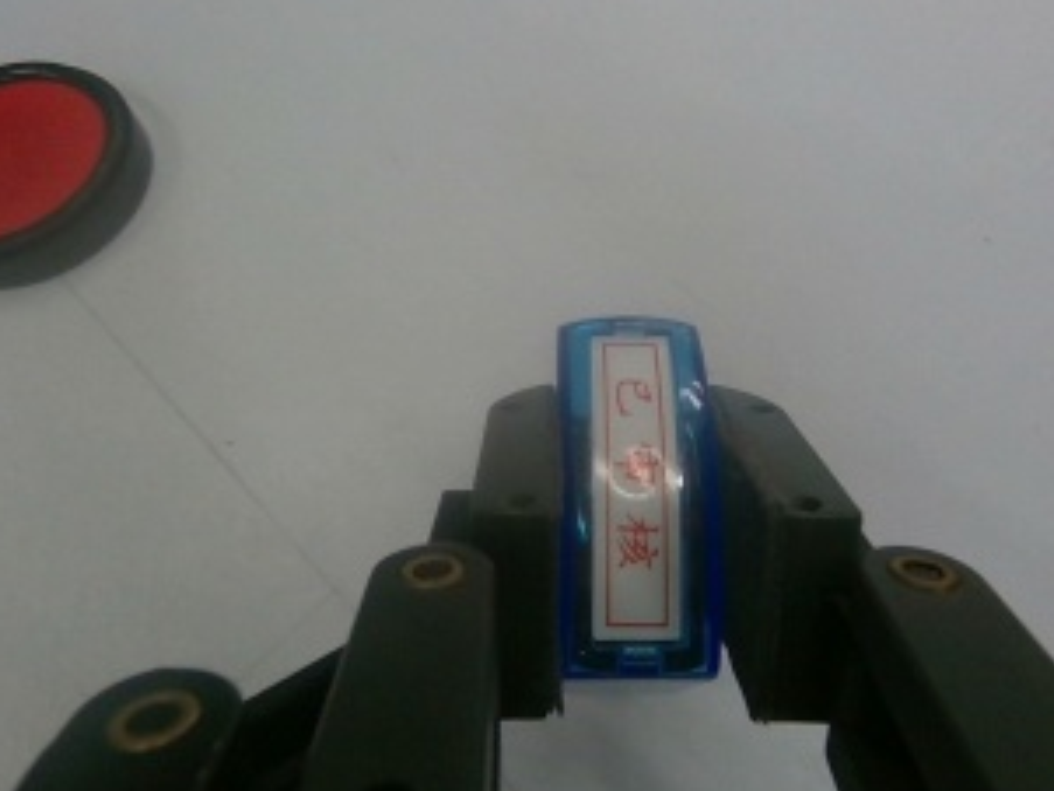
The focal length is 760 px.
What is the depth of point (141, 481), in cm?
17.9
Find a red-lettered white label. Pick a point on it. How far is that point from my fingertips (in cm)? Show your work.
Where the fingertips would meet: at (622, 452), depth ~ 11.2 cm
Red-lettered white label: at (632, 414), depth ~ 8.3 cm
Ahead = object depth - fingertip depth = 8.3 - 11.2 = -2.9 cm
Right of the fingertips ~ -0.1 cm
Down from the fingertips ~ -0.6 cm
Distance = sqrt(ahead**2 + right**2 + down**2) = sqrt((-2.9)**2 + (-0.1)**2 + (-0.6)**2) = 3.0 cm
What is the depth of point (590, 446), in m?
0.083
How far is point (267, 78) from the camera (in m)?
0.228
